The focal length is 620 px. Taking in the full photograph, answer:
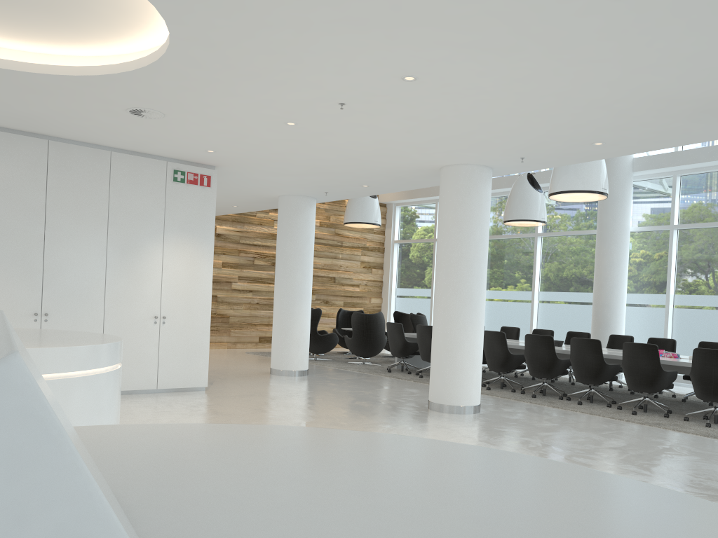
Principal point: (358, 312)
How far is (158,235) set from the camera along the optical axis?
8102 millimetres

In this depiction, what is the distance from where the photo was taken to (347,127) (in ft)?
20.7

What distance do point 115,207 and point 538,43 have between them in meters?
5.60

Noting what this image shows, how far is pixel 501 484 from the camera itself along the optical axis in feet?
3.97

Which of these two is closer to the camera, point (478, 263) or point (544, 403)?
point (478, 263)

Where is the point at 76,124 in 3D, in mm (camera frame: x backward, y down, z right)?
(-6723, -2031, -3059)

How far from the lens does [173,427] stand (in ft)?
5.16

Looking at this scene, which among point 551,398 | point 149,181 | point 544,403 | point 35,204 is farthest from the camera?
point 551,398

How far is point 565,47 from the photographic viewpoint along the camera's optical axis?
13.6 ft

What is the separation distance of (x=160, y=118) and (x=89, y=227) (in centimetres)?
202

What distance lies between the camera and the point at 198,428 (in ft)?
5.18

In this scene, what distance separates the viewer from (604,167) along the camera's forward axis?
9.23 meters

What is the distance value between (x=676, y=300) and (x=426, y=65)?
10.1m

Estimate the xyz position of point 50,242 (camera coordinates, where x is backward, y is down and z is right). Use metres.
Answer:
(-7.32, -0.82, -3.64)

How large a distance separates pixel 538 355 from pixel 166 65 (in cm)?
676

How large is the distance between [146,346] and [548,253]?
1018 centimetres

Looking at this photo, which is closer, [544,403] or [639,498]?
[639,498]

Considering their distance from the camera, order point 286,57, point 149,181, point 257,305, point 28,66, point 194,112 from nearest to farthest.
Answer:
point 286,57
point 28,66
point 194,112
point 149,181
point 257,305

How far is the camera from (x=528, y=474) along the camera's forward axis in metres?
1.29

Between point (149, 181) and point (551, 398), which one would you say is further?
point (551, 398)

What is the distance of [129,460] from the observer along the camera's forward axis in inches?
49.1

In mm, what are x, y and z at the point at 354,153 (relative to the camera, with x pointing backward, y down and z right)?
(-7434, -1894, -54)

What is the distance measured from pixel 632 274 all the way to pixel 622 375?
2182 millimetres
